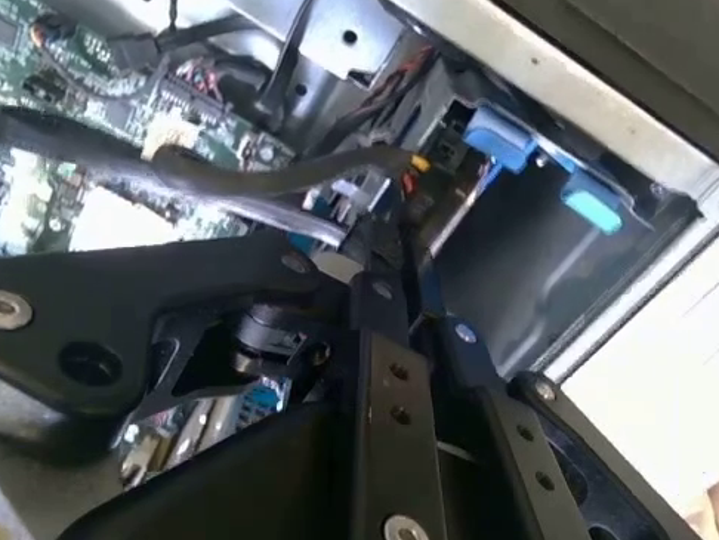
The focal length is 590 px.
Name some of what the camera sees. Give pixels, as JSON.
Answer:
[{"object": "flat black wire", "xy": [194, 164]}]

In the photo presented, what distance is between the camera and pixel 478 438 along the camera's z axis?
9.2 centimetres

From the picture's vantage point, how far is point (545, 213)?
225 millimetres

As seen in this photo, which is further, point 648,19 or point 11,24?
point 11,24

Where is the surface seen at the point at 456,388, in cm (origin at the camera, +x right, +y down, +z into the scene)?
(1.8, 2.2, 10.6)

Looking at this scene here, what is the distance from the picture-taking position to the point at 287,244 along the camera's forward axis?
0.379ft

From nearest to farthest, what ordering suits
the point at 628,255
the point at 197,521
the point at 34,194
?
the point at 197,521 < the point at 628,255 < the point at 34,194

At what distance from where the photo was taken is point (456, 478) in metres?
0.086

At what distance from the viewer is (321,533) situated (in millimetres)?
68

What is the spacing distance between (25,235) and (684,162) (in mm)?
326

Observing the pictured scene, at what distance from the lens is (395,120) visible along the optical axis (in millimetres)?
197

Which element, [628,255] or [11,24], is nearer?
[628,255]

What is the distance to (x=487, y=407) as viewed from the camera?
0.094 m

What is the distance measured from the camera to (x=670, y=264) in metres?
0.150

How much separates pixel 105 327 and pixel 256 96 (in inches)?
9.00

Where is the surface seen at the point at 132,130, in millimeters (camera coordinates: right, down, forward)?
(-113, -69, 294)

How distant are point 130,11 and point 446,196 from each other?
206 mm

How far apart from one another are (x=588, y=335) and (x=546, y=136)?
0.190 ft
